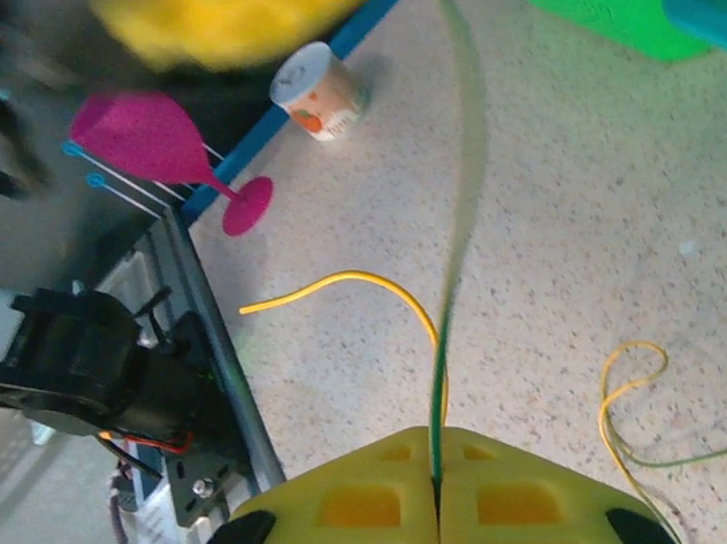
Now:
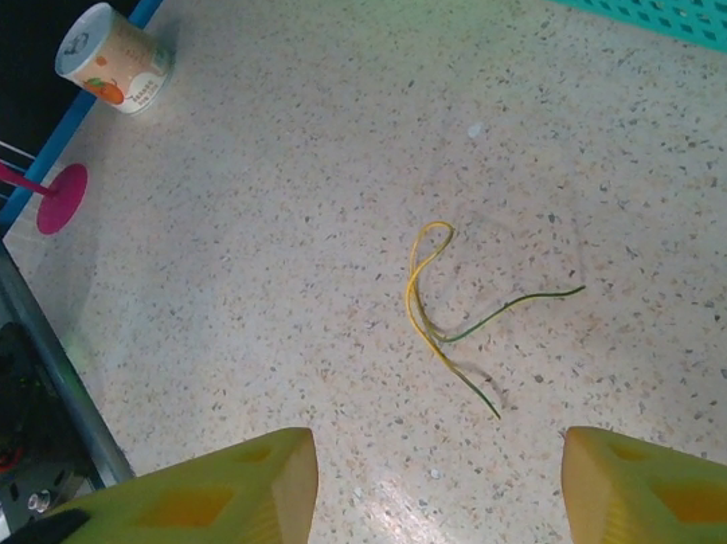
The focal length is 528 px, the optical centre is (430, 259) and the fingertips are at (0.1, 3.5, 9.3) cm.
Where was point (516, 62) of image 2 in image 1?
out of view
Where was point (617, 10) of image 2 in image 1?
out of view
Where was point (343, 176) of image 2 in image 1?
[535, 258]
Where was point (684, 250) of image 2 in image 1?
out of view
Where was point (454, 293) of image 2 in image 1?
[646, 411]
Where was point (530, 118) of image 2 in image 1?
out of view
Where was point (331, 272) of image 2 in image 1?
[513, 352]
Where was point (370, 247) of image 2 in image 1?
[557, 339]
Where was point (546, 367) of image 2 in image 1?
out of view
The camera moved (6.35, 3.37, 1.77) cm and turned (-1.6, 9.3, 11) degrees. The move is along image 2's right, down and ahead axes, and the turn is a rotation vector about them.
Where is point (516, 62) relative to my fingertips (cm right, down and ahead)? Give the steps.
Same point in image 1: out of view, so can't triangulate
Depth by eye ≈ 28.9 cm
Right of the camera = (x - centre x) · depth / focal length = (516 - 430) · 28.9 / 528 = 4.7 cm
Down from the camera = (y - centre y) · depth / focal length = (62 - 259) · 28.9 / 528 = -10.8 cm
From the fingertips = (right, down, depth) - fingertips = (4.7, -10.8, 28.9) - (0.1, 3.5, 9.3) = (4.6, -14.3, 19.6) cm
Would closing now pinch that exact spot? no
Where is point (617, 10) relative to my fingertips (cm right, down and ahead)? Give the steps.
Same point in image 1: out of view, so can't triangulate
Depth by eye ≈ 24.3 cm
Right of the camera ≈ 8.7 cm
Down from the camera ≈ -11.6 cm
From the fingertips = (right, down, depth) - fingertips = (8.7, -11.6, 24.3) - (0.1, 3.5, 9.3) = (8.6, -15.1, 15.0) cm
Would closing now pinch that exact spot? no
